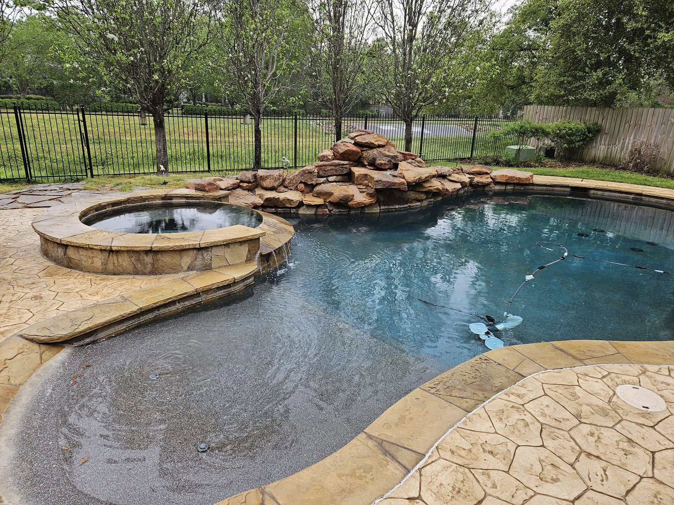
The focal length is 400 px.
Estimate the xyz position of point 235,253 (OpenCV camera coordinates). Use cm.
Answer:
(-124, 1, 491)

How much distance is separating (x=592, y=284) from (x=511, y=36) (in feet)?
54.8

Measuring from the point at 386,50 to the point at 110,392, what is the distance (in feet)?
38.7

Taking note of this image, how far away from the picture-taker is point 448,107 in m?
20.9

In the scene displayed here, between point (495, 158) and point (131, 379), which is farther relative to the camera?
point (495, 158)

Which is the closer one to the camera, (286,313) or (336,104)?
(286,313)

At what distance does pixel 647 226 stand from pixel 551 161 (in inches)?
268

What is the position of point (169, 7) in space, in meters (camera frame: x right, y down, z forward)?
(-3.46, -5.09, 8.33)

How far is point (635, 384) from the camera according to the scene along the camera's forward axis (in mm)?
2803

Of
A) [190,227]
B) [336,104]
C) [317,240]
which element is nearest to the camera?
[190,227]

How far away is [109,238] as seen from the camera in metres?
4.50

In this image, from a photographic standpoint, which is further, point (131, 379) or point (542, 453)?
point (131, 379)

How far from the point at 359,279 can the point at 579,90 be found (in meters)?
13.0

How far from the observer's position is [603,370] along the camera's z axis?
9.75ft

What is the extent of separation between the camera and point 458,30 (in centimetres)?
1120

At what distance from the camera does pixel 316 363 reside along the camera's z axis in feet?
11.2

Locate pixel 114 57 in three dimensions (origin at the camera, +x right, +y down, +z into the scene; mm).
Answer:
(-4460, -3919, 8070)

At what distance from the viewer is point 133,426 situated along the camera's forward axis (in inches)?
103

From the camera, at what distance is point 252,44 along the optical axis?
925cm

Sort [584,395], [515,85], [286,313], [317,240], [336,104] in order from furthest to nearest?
[515,85]
[336,104]
[317,240]
[286,313]
[584,395]

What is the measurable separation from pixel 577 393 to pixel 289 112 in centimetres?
2158

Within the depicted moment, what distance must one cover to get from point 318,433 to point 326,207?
6.07m

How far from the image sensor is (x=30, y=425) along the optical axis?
2.54 meters
